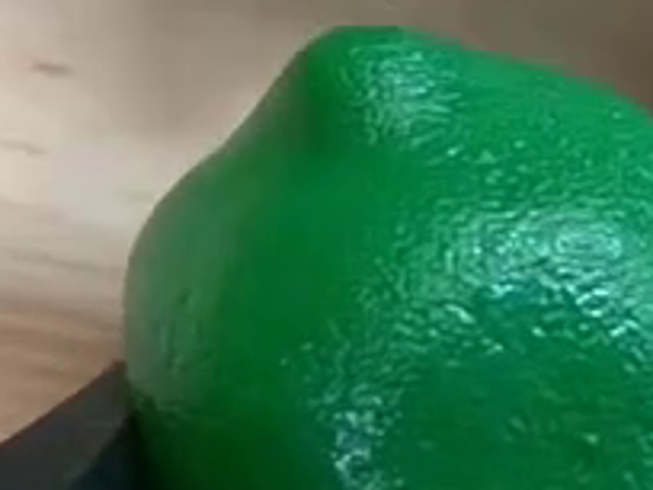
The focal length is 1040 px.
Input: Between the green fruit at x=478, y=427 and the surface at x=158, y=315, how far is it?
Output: Around 2.9 centimeters, point to point.
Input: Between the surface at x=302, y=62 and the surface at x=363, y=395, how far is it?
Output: Around 2.8 centimeters, point to point.
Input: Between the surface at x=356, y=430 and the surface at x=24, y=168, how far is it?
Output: Around 6.9 centimeters, point to point.
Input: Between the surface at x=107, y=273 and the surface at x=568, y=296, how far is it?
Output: Around 7.2 centimeters, point to point.
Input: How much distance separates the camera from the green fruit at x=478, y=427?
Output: About 7.2 centimeters.
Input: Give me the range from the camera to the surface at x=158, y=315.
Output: The depth is 8.5 centimeters.
